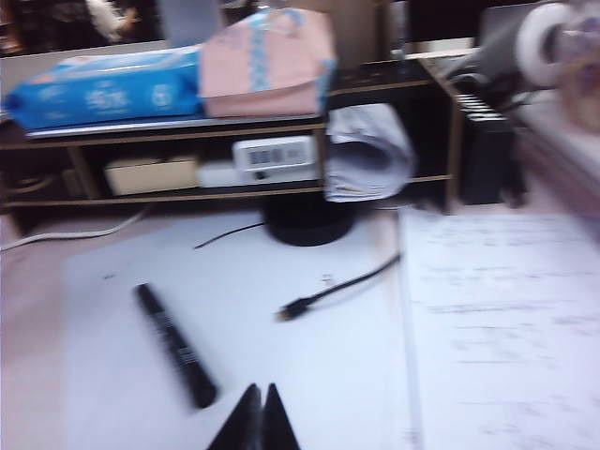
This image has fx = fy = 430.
Operator: How far do the fingertips need to slide left or right to match up with the marker near (x=202, y=391) (centimeters)? Count right as positive.
Robot: -5.7
Operator: How far must the jaws travel forward to reach the level of the marker near (x=202, y=391) (centimeters)?
Robot: 10.9
